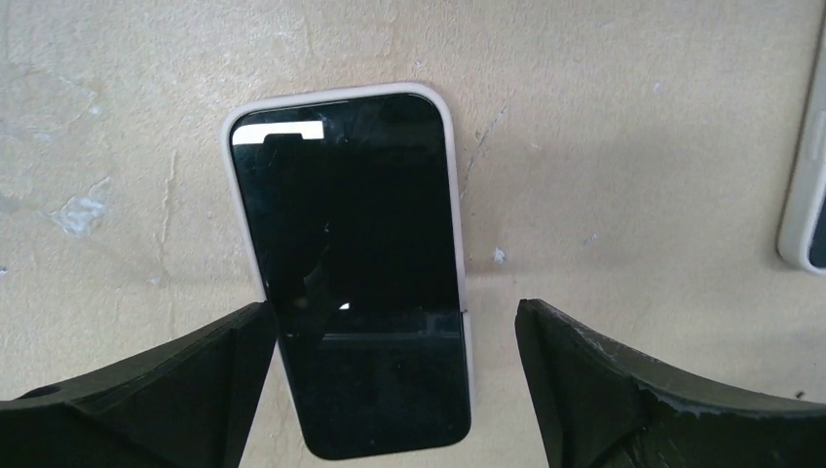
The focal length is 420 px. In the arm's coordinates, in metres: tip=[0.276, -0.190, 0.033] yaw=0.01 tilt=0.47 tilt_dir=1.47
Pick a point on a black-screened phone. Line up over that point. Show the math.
Black-screened phone: at (352, 245)
Spot straight below the gripper: (397, 299)
Offset right in the image ≈ -0.015 m
Offset up in the image ≈ 0.022 m
Image right, in the arm's axes = (cos(yaw), sin(yaw)) = (cos(0.01), sin(0.01)) = (1.000, 0.010)
Image up, in the arm's axes = (-sin(yaw), cos(yaw)) = (-0.010, 1.000)
Move = offset right · image right + offset up · image up = -0.015 · (1.000, 0.010) + 0.022 · (-0.010, 1.000) = (-0.015, 0.022) m
Target = tip + move = (0.276, -0.190) + (-0.015, 0.022) = (0.261, -0.168) m
Length of the move = √((-0.015)² + 0.022²) = 0.027 m
Lined up already (within 0.02 m)? 0.027 ≥ 0.02, so no
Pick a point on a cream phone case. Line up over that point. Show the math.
Cream phone case: at (453, 195)
Spot straight below the gripper: (397, 299)
Offset right in the image ≈ 0.019 m
Offset up in the image ≈ 0.039 m
Image right, in the arm's axes = (cos(yaw), sin(yaw)) = (cos(0.01), sin(0.01)) = (1.000, 0.010)
Image up, in the arm's axes = (-sin(yaw), cos(yaw)) = (-0.010, 1.000)
Move = offset right · image right + offset up · image up = 0.019 · (1.000, 0.010) + 0.039 · (-0.010, 1.000) = (0.019, 0.039) m
Target = tip + move = (0.276, -0.190) + (0.019, 0.039) = (0.295, -0.151) m
Length of the move = √(0.019² + 0.039²) = 0.043 m
Lined up already (within 0.02 m)? 0.043 ≥ 0.02, so no
